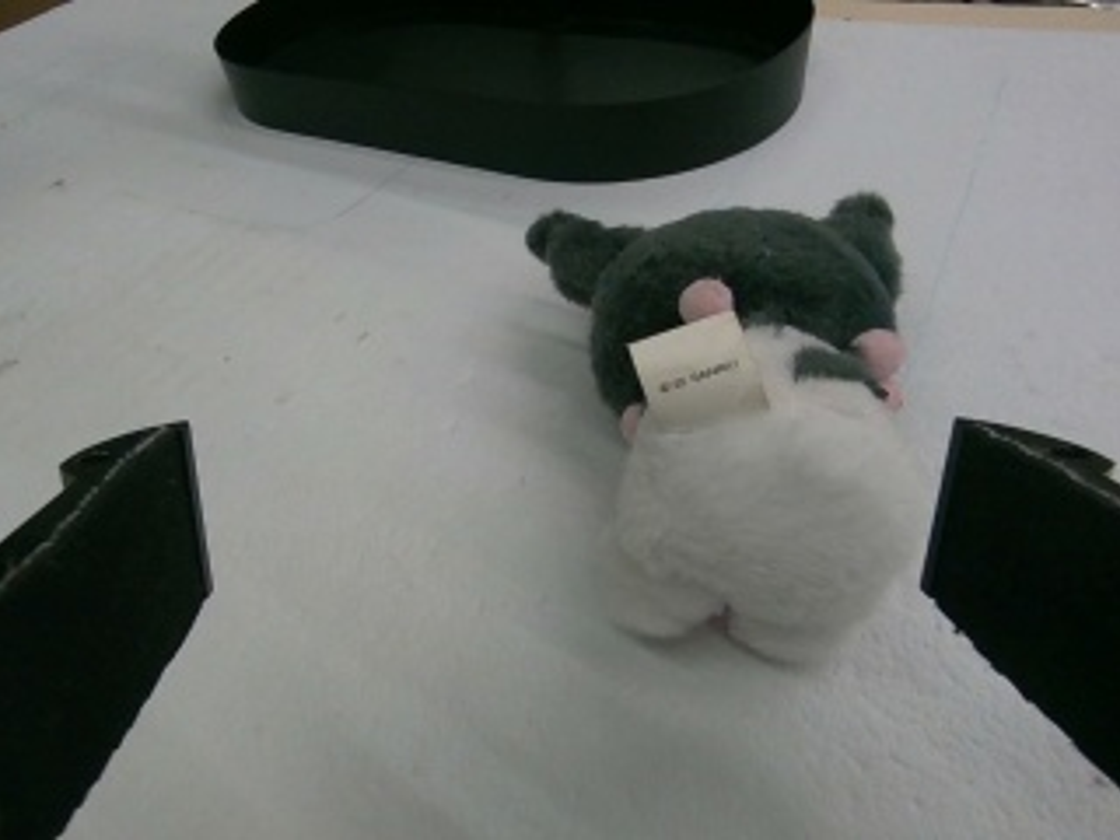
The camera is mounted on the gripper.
To grasp the paper tag @ (698, 362), what opening width is needed in mm? Roughly is fine.
17 mm.
Find the depth of the small plush toy @ (768, 498).
Options: 450 mm | 115 mm | 227 mm | 893 mm
115 mm
What distance is there between the paper tag @ (698, 362) and the black oval tray @ (659, 64)?
Options: 149 mm | 279 mm
279 mm
how far away is the black oval tray @ (659, 64) from the camera in this shot
Options: 641 mm | 347 mm | 188 mm | 1183 mm
347 mm
